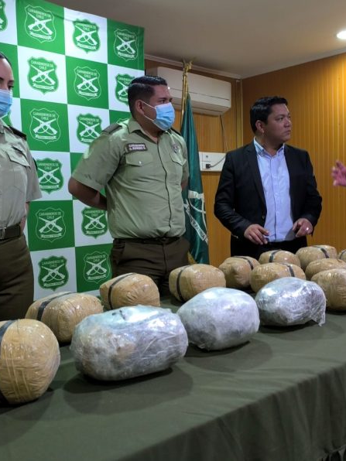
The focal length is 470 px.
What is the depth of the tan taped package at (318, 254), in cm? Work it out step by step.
Edge pixels: (299, 260), (334, 247)
Real size: about 14.5 cm
Apparent size = sqrt((334 - 299)^2 + (260 - 247)^2) = 37 px
Depth = focal length * real size / apparent size = 470 * 14.5 / 37 = 184.2 cm
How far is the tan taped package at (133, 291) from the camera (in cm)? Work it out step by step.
Edge pixels: (99, 293), (158, 289)
Real size: about 15.7 cm
Apparent size = sqrt((158 - 99)^2 + (293 - 289)^2) = 59 px
Depth = focal length * real size / apparent size = 470 * 15.7 / 59 = 125.1 cm
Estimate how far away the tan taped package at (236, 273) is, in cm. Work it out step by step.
Edge pixels: (219, 265), (257, 265)
Real size: about 13.2 cm
Apparent size = 257 - 219 = 38 px
Depth = focal length * real size / apparent size = 470 * 13.2 / 38 = 163.3 cm
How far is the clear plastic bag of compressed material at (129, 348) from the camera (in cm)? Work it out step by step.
Edge pixels: (71, 355), (185, 329)
Real size: about 21.7 cm
Apparent size = sqrt((185 - 71)^2 + (355 - 329)^2) = 117 px
Depth = focal length * real size / apparent size = 470 * 21.7 / 117 = 87.2 cm
